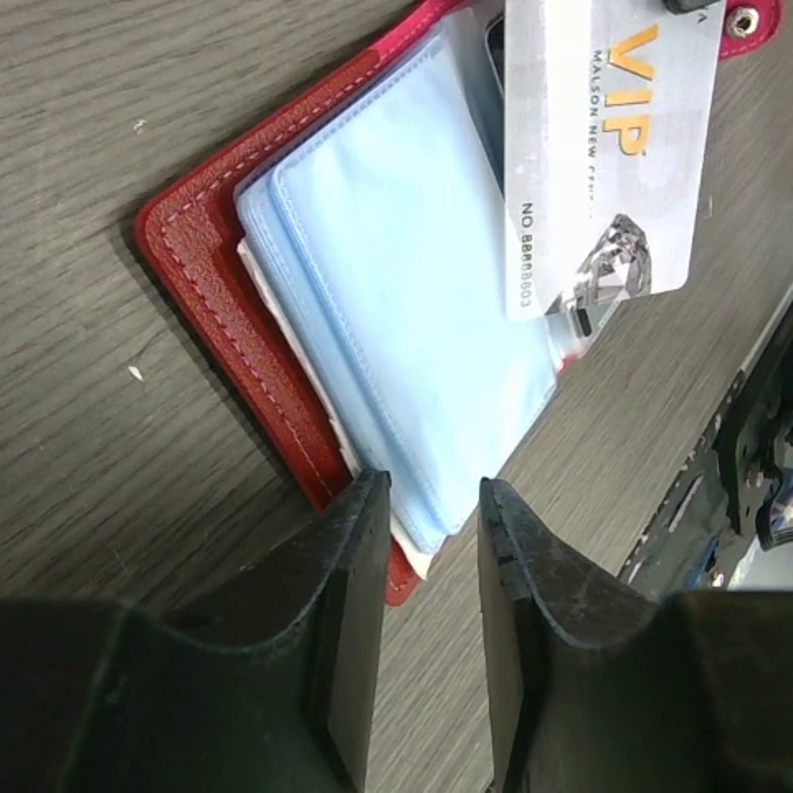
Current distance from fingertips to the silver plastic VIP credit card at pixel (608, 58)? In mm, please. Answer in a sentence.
Measured at the fingertips, my distance to the silver plastic VIP credit card at pixel (608, 58) is 98 mm.
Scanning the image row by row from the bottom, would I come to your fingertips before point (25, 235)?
Yes.
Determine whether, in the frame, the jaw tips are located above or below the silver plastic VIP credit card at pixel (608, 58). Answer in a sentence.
In the frame, the jaw tips are below the silver plastic VIP credit card at pixel (608, 58).
